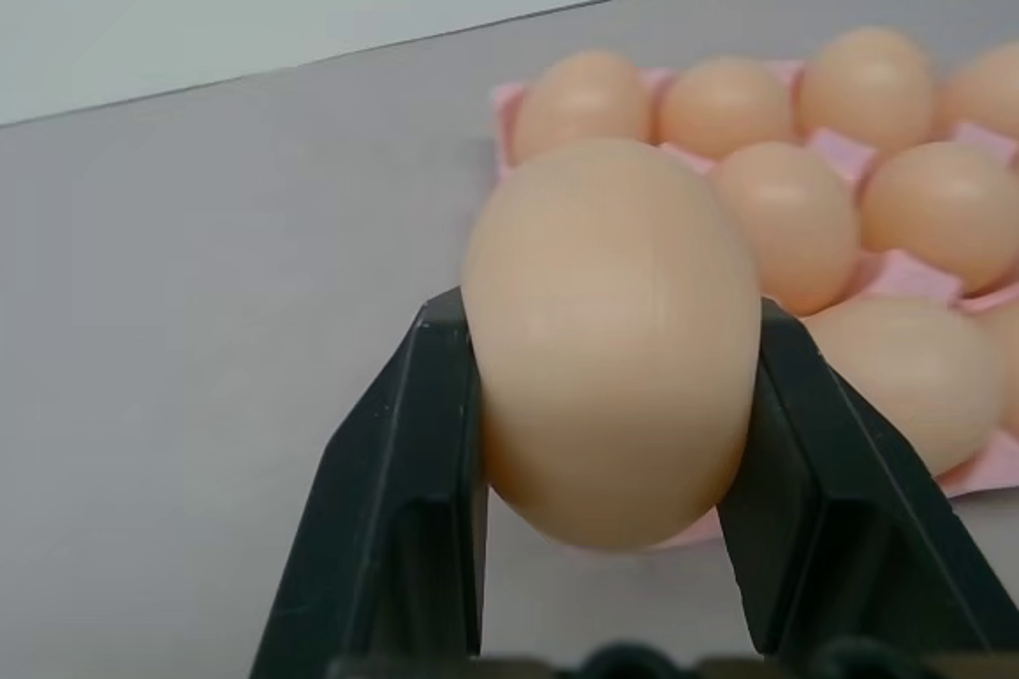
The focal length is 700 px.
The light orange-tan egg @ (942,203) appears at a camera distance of 6.4in.
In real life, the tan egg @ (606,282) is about 1.8in long.
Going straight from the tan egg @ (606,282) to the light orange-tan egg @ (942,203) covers 5.2in.
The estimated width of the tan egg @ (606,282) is 1.2in.
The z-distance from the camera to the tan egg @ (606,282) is 2.7in.
